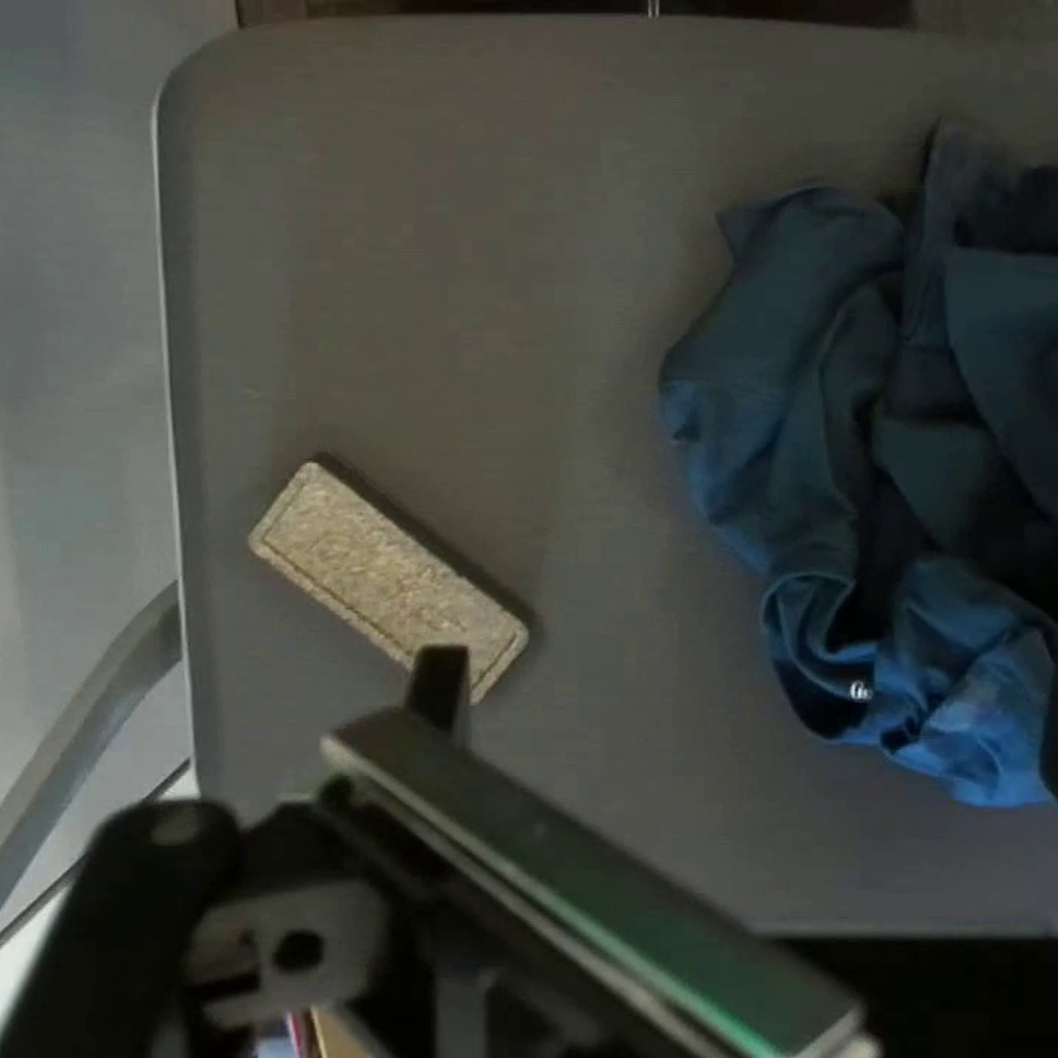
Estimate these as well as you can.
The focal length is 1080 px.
Is the rectangular eraser's width under 79 millimetres? Answer yes or no.
yes

Given the rectangular eraser and the dark blue clothes, return the one closer to the camera. Tell me briefly.
Should be the dark blue clothes.

How far is the dark blue clothes @ column 979, row 396 to the rectangular eraser @ column 391, row 575? Tell me briefly.
My estimate is 259 millimetres.

